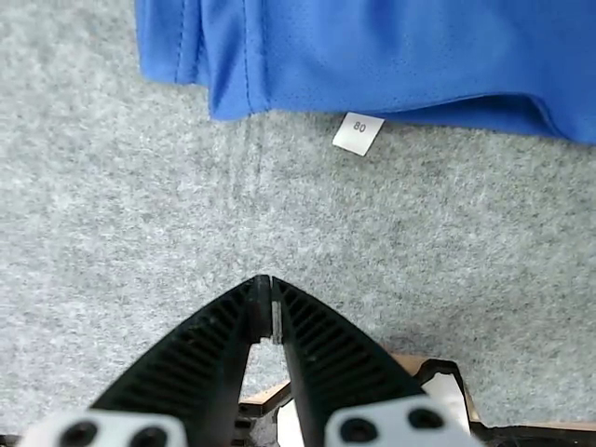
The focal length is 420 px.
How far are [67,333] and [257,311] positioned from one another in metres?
0.13

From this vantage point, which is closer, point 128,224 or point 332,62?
point 332,62

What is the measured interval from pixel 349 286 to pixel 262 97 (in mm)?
103

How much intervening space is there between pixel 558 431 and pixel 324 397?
25.5 centimetres

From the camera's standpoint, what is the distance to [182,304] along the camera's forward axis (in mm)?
197

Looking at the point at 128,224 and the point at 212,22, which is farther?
the point at 128,224

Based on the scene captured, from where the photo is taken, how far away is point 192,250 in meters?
0.18

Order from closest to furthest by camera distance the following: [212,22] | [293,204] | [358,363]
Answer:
[358,363], [212,22], [293,204]

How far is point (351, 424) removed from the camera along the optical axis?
73 mm

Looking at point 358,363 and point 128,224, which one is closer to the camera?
point 358,363

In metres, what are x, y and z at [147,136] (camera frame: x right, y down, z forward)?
(-0.051, -0.031, 0.157)

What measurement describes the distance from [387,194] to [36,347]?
182mm

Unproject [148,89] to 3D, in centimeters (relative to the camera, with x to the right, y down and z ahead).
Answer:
(-4.8, -4.5, 14.9)

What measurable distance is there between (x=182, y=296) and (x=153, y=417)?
0.12 metres

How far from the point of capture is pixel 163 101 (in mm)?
151

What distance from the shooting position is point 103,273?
0.613ft

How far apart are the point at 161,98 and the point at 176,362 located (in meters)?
0.10

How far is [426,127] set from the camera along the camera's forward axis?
0.16 meters

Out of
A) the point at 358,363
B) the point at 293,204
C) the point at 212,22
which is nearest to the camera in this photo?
the point at 358,363

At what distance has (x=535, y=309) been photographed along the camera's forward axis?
0.21m

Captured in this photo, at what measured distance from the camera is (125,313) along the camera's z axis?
0.20 m

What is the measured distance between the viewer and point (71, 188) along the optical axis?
166 millimetres

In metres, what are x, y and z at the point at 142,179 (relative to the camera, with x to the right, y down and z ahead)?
(-0.056, -0.016, 0.165)
